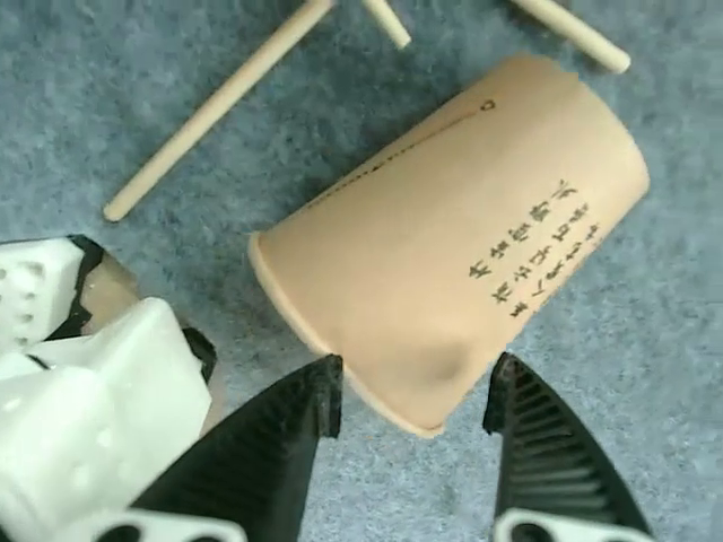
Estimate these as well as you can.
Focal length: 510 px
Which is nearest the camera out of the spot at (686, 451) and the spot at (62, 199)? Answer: Pretty sure it's the spot at (62, 199).
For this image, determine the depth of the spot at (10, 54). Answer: The camera is 6 inches from the spot at (10, 54).
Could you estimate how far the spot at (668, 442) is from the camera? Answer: That's 8 inches.
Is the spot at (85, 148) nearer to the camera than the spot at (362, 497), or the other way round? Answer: Should be the spot at (85, 148).
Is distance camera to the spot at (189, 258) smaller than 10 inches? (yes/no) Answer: Yes.
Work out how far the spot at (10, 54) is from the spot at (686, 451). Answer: Approximately 11 inches.
